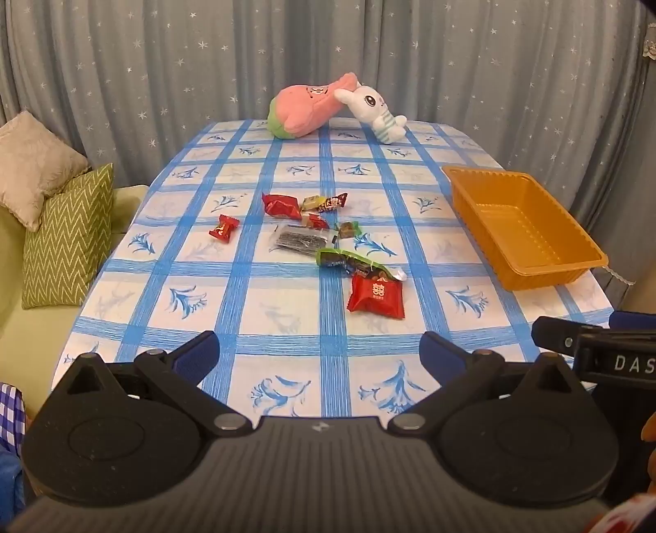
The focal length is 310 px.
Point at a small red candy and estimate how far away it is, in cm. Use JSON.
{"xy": [279, 206], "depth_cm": 44.6}
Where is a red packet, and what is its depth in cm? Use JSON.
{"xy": [222, 232], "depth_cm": 41.5}
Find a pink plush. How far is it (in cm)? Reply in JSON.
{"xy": [299, 108], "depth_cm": 62.9}
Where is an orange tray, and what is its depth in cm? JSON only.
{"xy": [534, 245], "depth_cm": 42.4}
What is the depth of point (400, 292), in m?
0.342
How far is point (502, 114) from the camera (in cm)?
83.2
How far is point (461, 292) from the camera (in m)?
0.353
